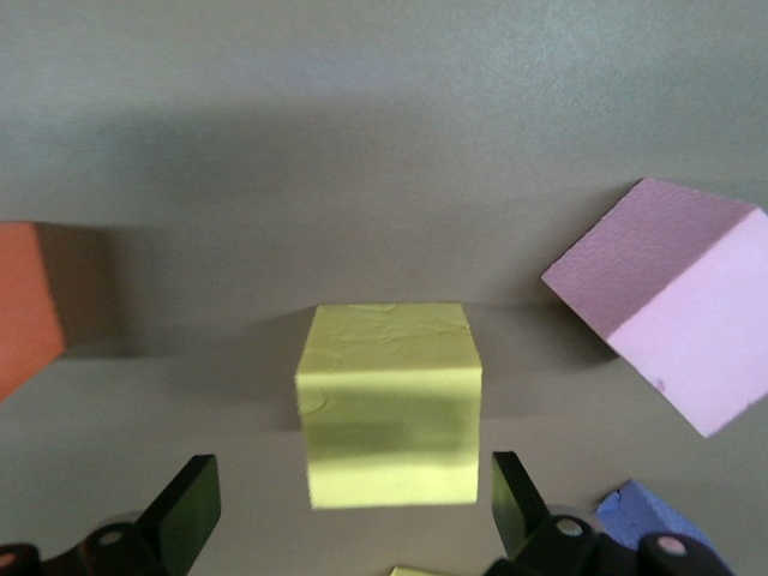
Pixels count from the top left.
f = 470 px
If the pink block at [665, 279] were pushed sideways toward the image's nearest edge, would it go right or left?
Right.

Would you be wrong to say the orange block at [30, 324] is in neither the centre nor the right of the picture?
No.

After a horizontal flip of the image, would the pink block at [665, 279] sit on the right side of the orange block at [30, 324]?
No.

